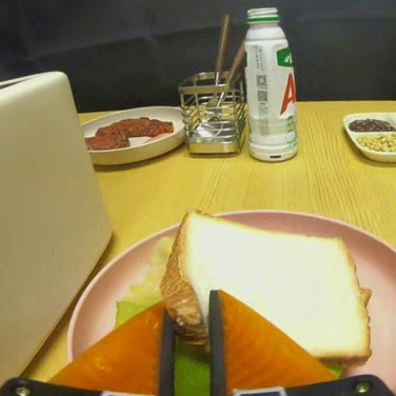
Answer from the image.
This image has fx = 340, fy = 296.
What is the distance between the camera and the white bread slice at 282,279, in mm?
It's 167mm away.
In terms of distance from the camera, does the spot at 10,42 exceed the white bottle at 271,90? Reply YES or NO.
YES
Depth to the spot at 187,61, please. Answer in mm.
Roughly 672mm from the viewpoint.
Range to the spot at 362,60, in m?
0.590m.
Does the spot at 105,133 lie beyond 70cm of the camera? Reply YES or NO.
NO
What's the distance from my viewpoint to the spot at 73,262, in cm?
22.8cm, roughly.
